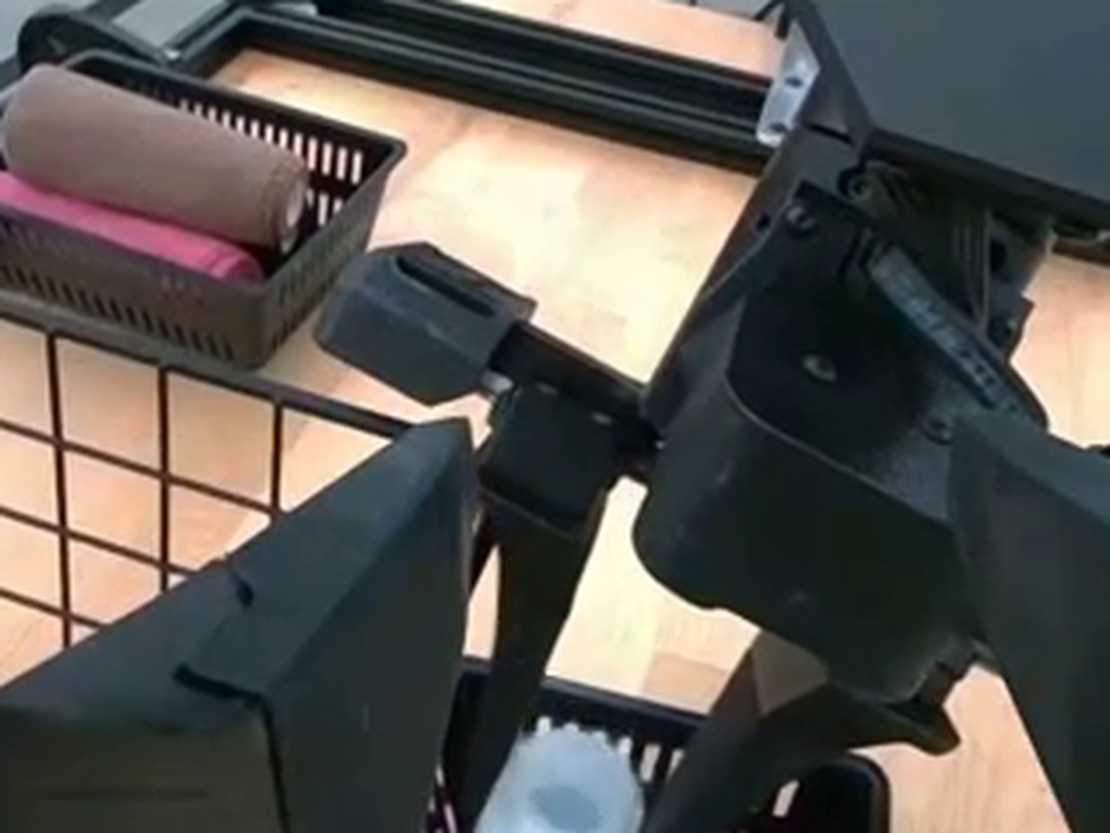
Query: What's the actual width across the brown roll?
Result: 4 centimeters
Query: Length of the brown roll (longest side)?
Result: 11 centimeters
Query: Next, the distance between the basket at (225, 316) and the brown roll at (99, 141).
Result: 8 centimeters
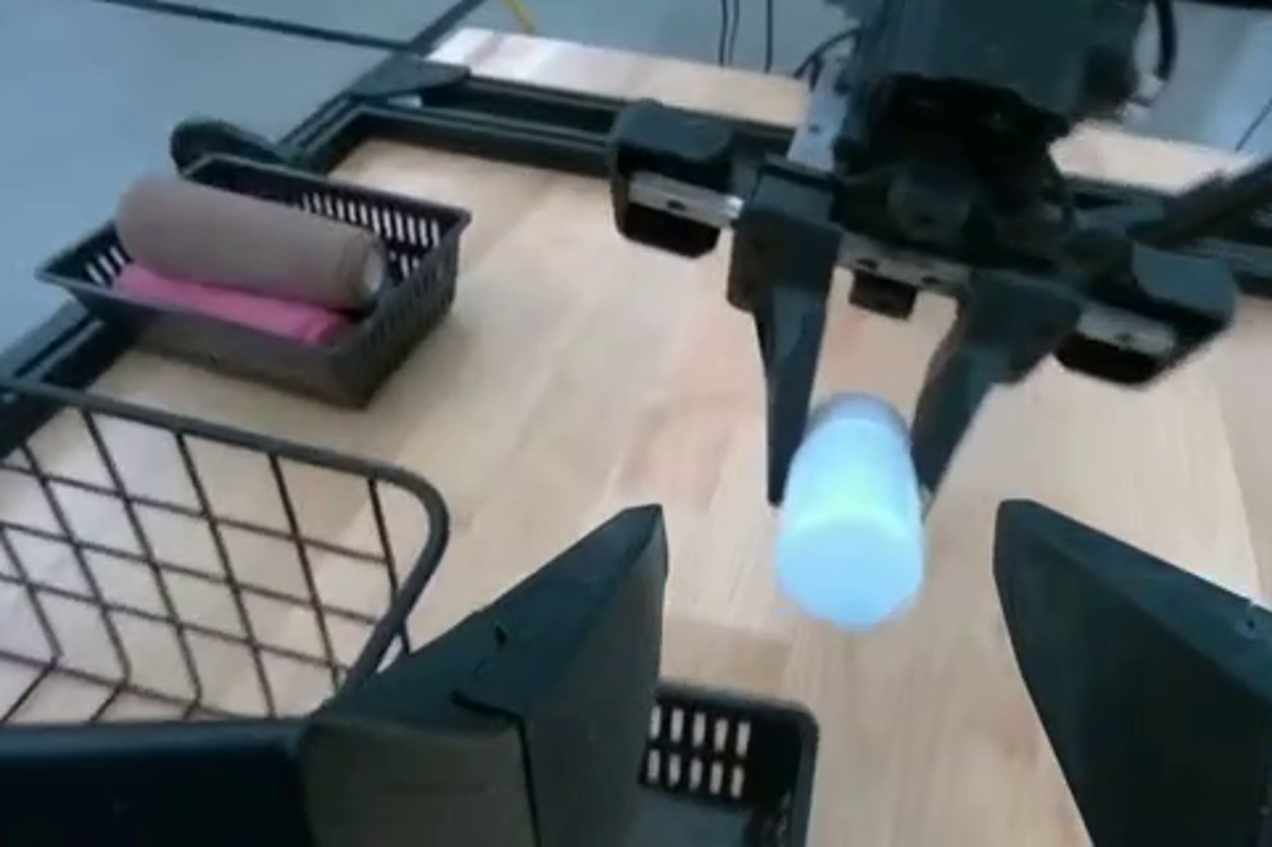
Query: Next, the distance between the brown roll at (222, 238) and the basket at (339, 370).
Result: 8 centimeters
